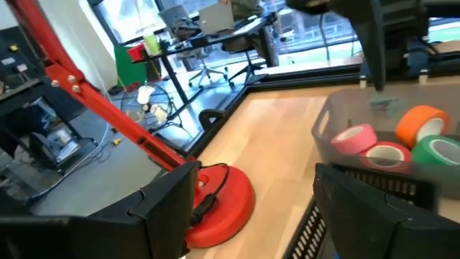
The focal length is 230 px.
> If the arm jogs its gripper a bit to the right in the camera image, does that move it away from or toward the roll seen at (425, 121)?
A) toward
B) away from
A)
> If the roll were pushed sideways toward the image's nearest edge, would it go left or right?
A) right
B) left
A)
